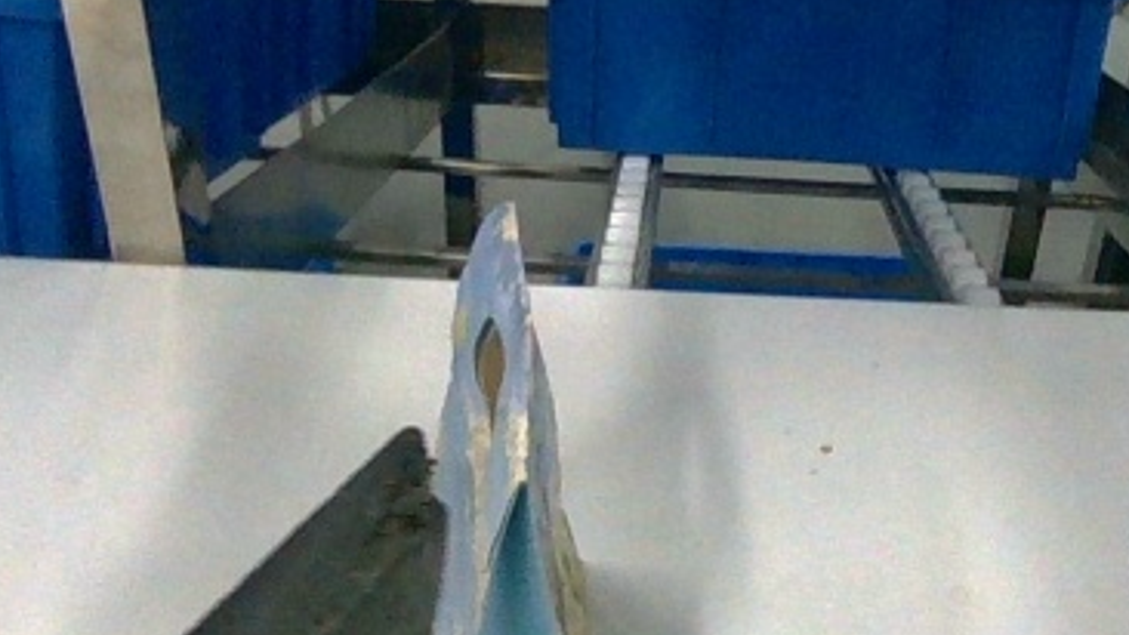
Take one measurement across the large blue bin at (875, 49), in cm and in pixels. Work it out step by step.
Real size ≈ 44.3 cm
Edges: (551, 30), (1099, 63)
Size in pixels = √((1099 - 551)² + (63 - 30)²) = 549 px
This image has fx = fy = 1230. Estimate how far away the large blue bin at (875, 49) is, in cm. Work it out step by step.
Distance = focal length · real size / size in pixels = 1230 · 44.3 / 549 = 99.3 cm
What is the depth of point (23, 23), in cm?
64.3
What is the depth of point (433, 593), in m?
0.10
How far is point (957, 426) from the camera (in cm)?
53.3
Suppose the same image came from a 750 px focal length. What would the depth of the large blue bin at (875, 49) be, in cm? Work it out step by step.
Distance = focal length · real size / size in pixels = 750 · 44.3 / 549 = 60.5 cm
